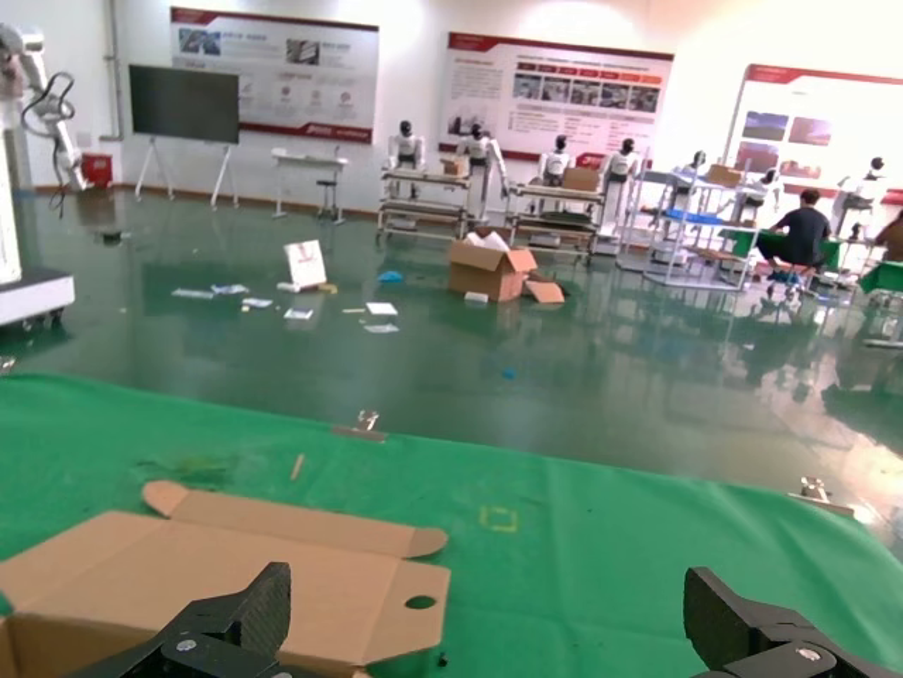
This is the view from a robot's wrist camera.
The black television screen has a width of 78 cm.
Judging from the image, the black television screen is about 140 cm long.
